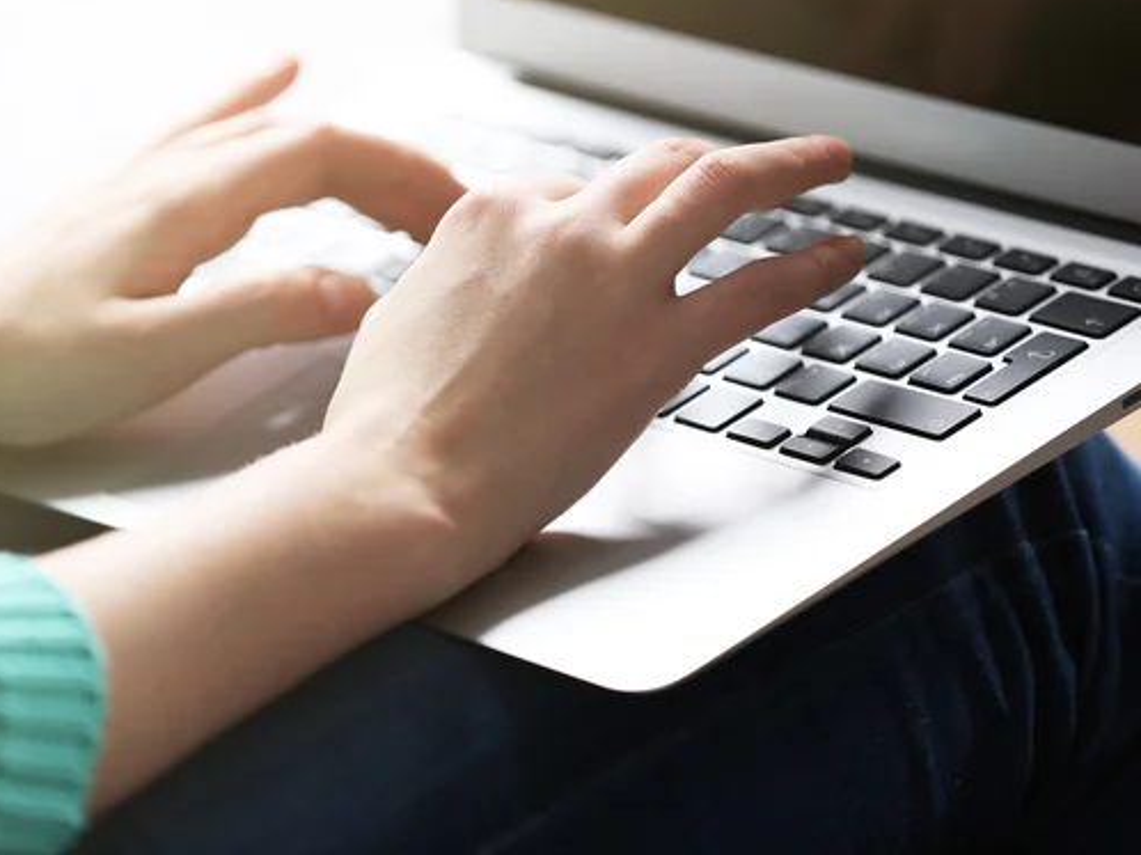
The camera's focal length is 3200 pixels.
What's the biggest dimension of the keyboard key at (906, 409)?
A: 3.7 centimeters
B: 5.7 centimeters
A
Can you tell how far the keyboard key at (906, 409) is from the camera?
A: 133.4 centimeters
B: 84.0 centimeters
B
